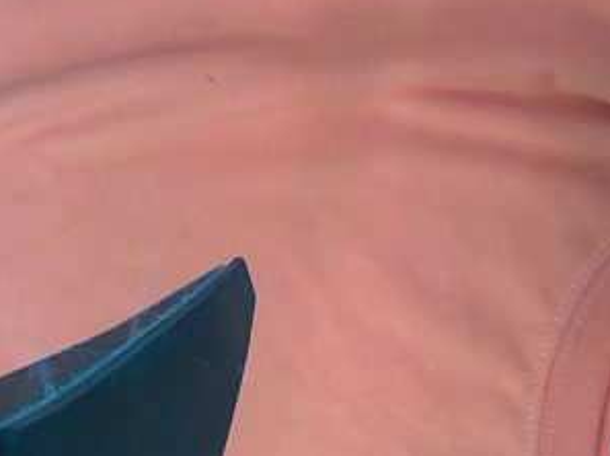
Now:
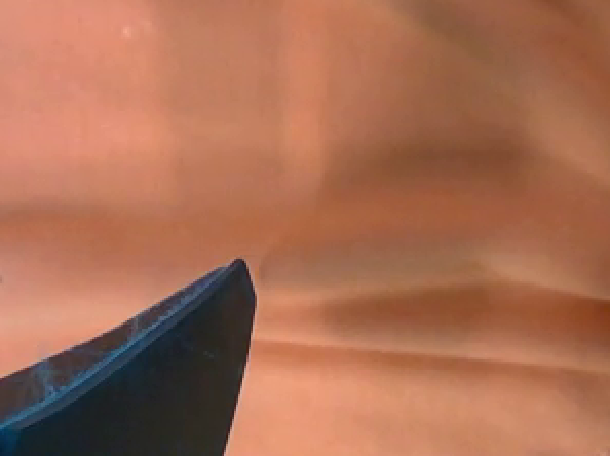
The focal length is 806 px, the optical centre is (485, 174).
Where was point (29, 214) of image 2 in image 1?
[228, 46]
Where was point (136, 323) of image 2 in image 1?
on the gripper
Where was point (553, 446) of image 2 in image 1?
[581, 229]
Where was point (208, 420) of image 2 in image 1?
on the gripper
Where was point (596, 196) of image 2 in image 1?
out of view
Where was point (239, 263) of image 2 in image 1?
on the gripper
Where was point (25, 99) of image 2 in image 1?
out of view
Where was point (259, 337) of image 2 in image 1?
[379, 142]
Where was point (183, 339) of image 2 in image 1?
on the gripper
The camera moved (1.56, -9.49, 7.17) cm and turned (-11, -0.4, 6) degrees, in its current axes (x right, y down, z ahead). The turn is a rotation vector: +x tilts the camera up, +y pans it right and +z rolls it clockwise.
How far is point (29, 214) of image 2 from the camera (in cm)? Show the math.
In image 1: (228, 46)
Lens distortion: small
With the camera's turn undone = (228, 46) rotated by (11, 0.4, -6) degrees = (201, -90)
Shift in y = -90 - 214 = -304 px
Pixels from centre = -90 - 174 = -264 px
Depth = (focal length × move down - pixels from centre × move ahead) / shift = (806 × (-9.49) - (-264) × 7.17) / (-304) = (-7648.94 - (-1892.88)) / (-304) = -5756.06 / (-304) = 18.9 cm
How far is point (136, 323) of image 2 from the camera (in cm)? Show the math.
In image 1: it moves with the camera, so can't triangulate
Estimated depth ≈ 11.4 cm
